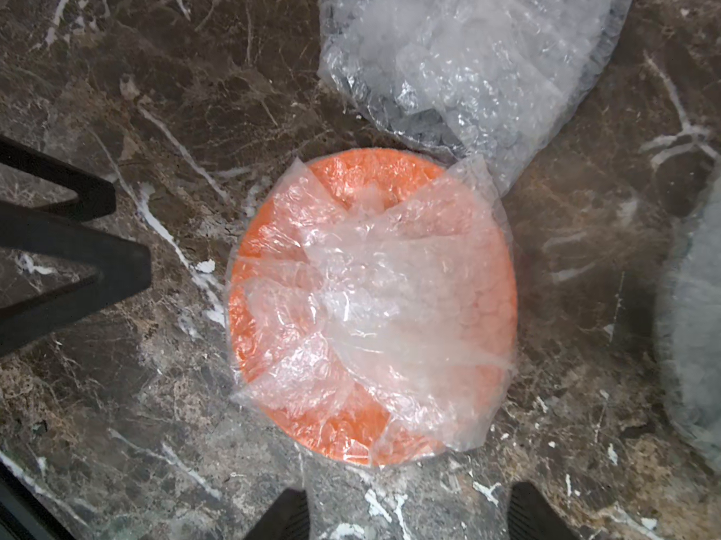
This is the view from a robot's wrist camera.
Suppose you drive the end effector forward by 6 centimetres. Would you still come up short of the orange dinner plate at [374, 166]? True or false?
true
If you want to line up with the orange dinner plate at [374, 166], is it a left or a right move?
left
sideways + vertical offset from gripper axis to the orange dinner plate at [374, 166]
1.9 centimetres left, then 6.2 centimetres up
